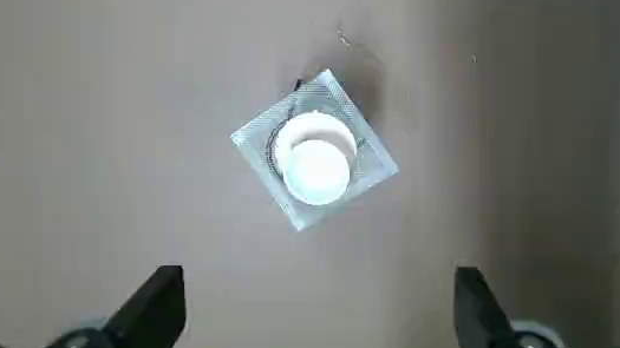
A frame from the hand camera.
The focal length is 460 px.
For the gauze stand @ (318, 172), what's the left/right correction for the gripper? No need to be exact.
Left: 25 mm.

Robot, how far forward along the gripper's pointing direction is the gauze stand @ (318, 172) from your fingertips? No need to be exact.
294 mm.

